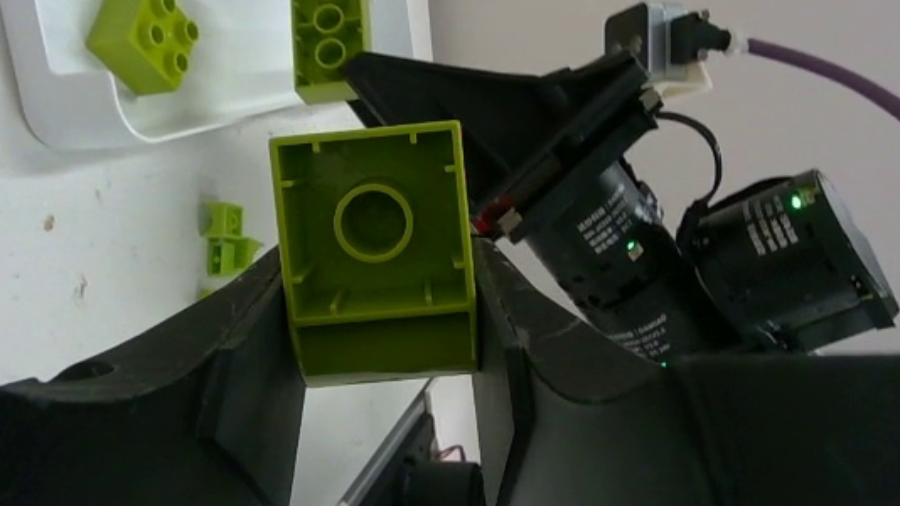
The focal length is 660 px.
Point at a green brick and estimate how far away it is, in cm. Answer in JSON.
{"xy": [373, 201], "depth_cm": 12.0}
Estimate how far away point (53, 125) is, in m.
0.209
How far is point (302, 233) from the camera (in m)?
0.120
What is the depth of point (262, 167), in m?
0.359
